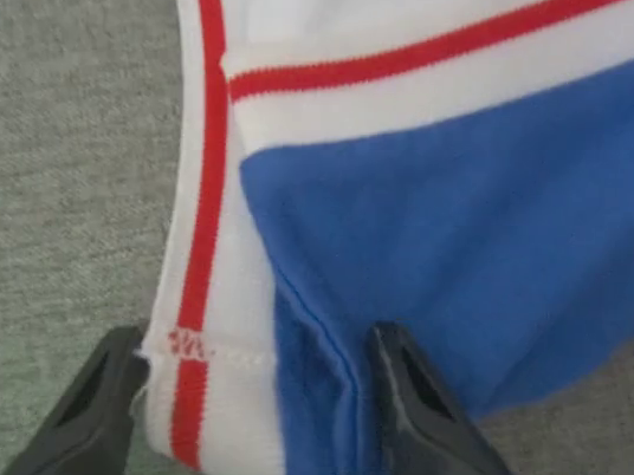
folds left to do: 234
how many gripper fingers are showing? there are two gripper fingers showing.
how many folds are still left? there are 234 folds left to do.
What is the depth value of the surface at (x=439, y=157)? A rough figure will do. 11 cm
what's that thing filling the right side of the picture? it's a piece of blue fabric with a white edge and a red stripe, maybe part of a garment.
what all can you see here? blue, white and red fabric, a grey woven surface, two dark gripper fingers
